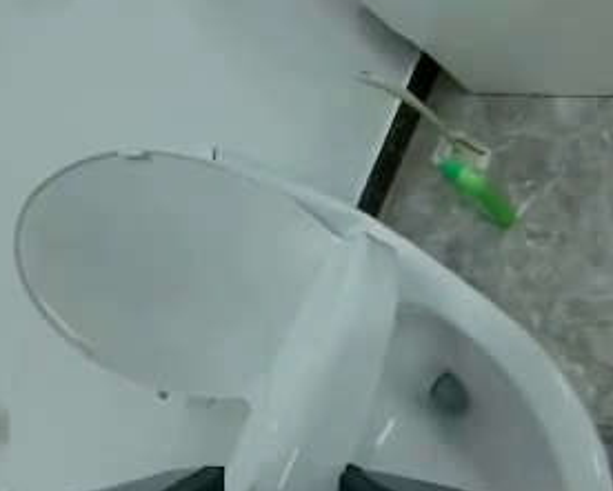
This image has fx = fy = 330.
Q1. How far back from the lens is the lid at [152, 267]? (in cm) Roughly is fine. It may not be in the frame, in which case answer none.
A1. 41 centimeters

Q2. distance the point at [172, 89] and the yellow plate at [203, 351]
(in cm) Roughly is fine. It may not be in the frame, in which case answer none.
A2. none

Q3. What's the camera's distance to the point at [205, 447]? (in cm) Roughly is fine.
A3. 91 centimeters

